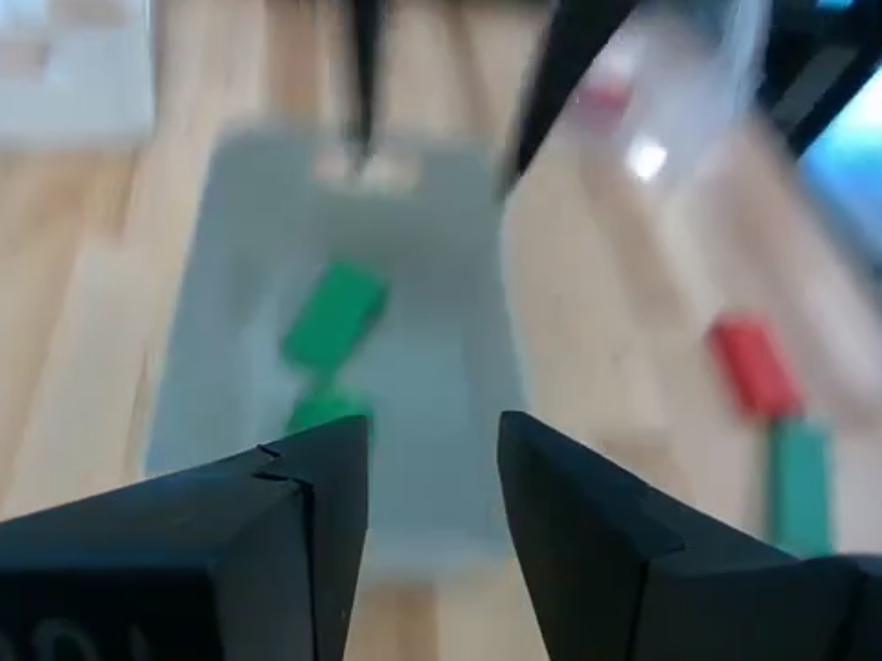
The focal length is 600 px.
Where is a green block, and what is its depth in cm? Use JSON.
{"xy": [346, 303], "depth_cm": 30.9}
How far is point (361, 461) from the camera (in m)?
0.093
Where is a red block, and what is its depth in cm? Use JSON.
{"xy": [743, 346], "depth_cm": 33.6}
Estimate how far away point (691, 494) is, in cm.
29.2
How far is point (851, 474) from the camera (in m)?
0.312
